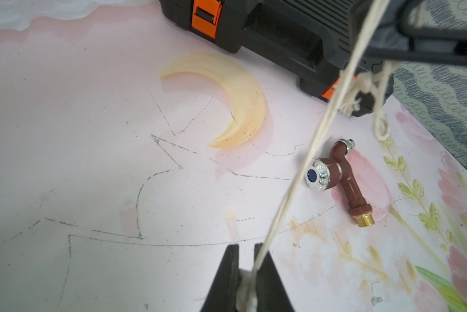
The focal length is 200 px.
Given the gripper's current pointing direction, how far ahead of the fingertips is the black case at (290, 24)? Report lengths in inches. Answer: 11 inches
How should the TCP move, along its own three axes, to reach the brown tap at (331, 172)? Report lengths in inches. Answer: Right 4 inches, then down 2 inches, then forward 5 inches
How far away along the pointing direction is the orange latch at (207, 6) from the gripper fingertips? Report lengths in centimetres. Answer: 25 centimetres
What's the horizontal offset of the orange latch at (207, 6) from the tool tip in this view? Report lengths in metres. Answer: Left 0.05 metres
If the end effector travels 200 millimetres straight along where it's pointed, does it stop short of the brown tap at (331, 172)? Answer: No
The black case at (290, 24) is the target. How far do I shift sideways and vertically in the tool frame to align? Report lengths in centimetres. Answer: Right 6 centimetres, then up 10 centimetres
